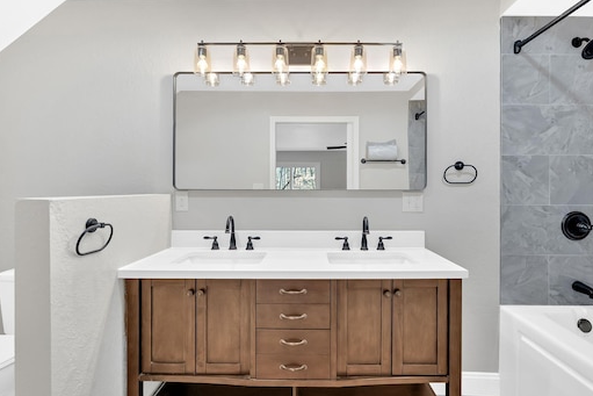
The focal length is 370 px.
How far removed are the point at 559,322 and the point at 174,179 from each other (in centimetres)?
240

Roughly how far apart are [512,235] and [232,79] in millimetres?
1950

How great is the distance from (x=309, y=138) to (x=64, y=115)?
5.07 ft

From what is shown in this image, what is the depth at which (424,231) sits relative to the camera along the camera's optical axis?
87.6 inches

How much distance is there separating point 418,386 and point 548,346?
67 centimetres

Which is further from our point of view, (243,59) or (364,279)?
(243,59)

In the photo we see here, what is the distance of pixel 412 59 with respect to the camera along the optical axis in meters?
2.20

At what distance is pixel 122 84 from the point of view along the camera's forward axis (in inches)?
90.8

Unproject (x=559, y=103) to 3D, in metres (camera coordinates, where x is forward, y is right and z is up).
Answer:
(2.13, 1.59, 0.57)

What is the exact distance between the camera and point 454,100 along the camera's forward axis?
2197 mm

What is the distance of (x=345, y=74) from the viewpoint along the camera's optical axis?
7.17ft

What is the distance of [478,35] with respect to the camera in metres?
2.17

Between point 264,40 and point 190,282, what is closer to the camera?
point 190,282

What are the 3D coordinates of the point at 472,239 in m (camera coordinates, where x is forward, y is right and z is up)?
(2.21, 1.08, -0.25)

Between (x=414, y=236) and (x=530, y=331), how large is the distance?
2.48ft

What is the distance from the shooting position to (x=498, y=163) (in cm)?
218

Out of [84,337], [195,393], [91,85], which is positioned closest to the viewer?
[84,337]

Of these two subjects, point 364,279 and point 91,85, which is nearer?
point 364,279

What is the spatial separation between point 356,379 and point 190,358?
77 centimetres

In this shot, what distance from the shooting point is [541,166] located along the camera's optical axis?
2.16 metres

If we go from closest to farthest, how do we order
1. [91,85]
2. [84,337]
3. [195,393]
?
[84,337] < [195,393] < [91,85]

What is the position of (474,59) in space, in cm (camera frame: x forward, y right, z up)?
(218, 109, 85)

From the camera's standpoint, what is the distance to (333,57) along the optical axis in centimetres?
223
